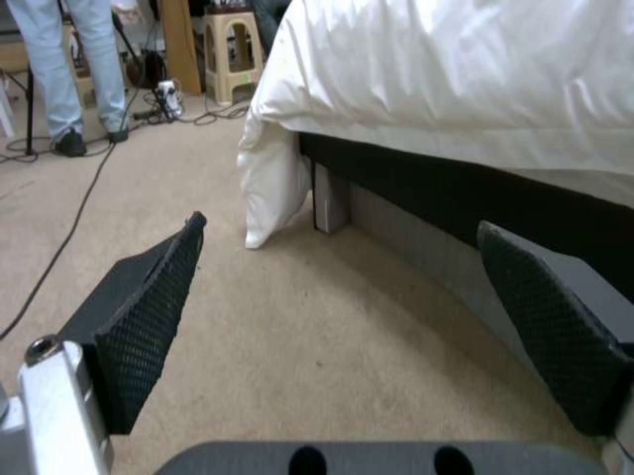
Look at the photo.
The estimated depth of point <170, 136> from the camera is 67.7 in.
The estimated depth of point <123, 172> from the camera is 54.4 in.
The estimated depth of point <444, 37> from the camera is 17.6 in.
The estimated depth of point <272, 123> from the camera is 31.0 in.
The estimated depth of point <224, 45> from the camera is 77.4 in.
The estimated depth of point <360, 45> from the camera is 22.4 in.
